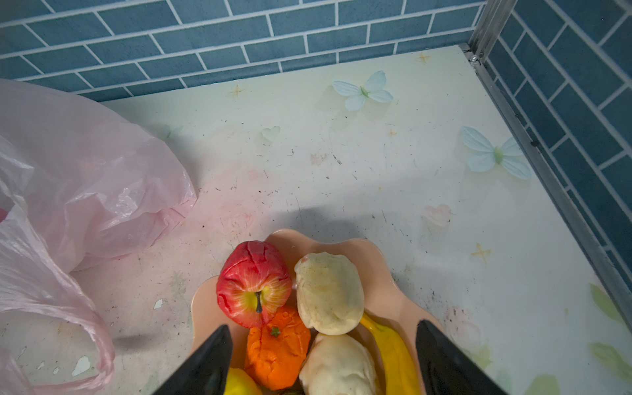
Operator: What depth does the camera see the point at x=406, y=13 at? Answer in centimeters. A rough figure will do. Number only.
Robot: 43
Operator: What depth does the camera see the point at x=444, y=216 at? Answer in centimeters. A rough figure will do. Number only.
Robot: 31
Operator: What depth does the camera see the point at x=173, y=212 at? Answer in centimeters. A rough figure will do. Number only.
Robot: 35
Operator: What depth does the camera see the point at x=126, y=222 at? Answer in centimeters. A rough figure will do. Number only.
Robot: 27
Operator: What depth does the camera see the point at x=119, y=373 at? Answer in centimeters. A rough figure will do. Number only.
Robot: 26
Operator: What depth does the camera see the point at x=300, y=113 at? Answer in centimeters. A rough figure will do. Number only.
Robot: 41
Operator: What's the 3D distance the point at x=183, y=303 to the point at x=444, y=216? Answer in centimeters. A rough figure will do. Number only.
Robot: 37
Operator: Find the depth of the point at x=183, y=303. Answer in centimeters. A rough figure will do. Number only.
Robot: 29
